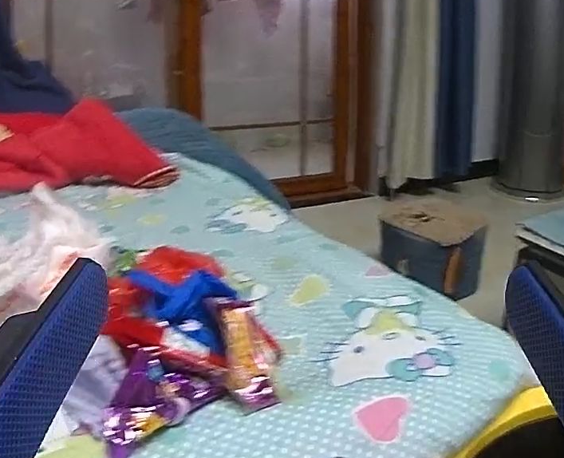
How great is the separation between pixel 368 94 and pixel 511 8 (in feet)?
2.88

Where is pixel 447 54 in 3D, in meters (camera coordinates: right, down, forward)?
(0.767, -0.783, 2.056)

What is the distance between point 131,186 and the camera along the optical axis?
2.239 feet

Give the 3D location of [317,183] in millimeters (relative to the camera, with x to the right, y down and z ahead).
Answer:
(174, -222, 2371)

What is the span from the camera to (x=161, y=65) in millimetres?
1921

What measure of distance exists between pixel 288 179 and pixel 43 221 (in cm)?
207.9

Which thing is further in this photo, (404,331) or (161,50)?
(161,50)

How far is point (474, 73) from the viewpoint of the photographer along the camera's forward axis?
215.0 cm

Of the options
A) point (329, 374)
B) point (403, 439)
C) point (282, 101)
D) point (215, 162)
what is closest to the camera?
point (403, 439)

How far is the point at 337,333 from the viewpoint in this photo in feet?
1.20

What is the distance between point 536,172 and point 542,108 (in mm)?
325

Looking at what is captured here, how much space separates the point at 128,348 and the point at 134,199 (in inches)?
15.95

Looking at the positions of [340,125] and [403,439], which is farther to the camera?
[340,125]

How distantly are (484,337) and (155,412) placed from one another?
245 mm

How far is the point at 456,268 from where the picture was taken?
136.3 cm

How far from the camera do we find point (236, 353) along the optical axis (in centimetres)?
28.7

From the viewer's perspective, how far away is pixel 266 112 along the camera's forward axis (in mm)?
2201

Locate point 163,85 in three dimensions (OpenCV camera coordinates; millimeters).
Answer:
(-504, -588, 1959)

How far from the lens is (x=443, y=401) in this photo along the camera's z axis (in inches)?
11.29

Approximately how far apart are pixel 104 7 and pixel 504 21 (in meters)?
1.98

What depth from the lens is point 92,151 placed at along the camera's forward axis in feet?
2.19

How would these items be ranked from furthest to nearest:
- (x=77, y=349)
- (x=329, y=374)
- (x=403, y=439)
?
(x=329, y=374), (x=403, y=439), (x=77, y=349)
